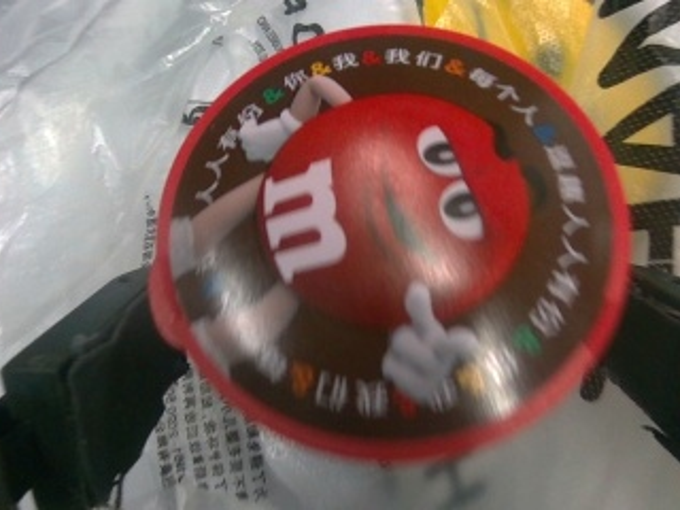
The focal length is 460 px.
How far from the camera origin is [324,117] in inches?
2.58

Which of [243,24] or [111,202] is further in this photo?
[243,24]

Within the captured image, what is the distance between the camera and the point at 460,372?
5.3 cm

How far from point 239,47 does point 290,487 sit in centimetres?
13.9

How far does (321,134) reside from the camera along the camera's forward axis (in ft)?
0.211

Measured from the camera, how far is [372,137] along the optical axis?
0.063 meters

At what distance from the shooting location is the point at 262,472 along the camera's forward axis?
12.0 centimetres

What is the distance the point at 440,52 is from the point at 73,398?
6.9 centimetres

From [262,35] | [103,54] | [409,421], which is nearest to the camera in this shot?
[409,421]

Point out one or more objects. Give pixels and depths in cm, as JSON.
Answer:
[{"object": "lid", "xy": [389, 234], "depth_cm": 5.8}]

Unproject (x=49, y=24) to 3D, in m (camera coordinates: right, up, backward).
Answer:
(-0.099, 0.079, -0.159)

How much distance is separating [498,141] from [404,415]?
3.7 centimetres

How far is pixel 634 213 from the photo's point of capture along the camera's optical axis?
9.8cm

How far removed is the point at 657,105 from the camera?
0.316ft

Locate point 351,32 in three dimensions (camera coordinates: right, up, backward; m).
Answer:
(0.002, 0.034, -0.071)

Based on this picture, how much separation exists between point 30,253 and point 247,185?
7.0 cm

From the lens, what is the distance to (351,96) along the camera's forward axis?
2.61 inches

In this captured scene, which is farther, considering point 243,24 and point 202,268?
point 243,24
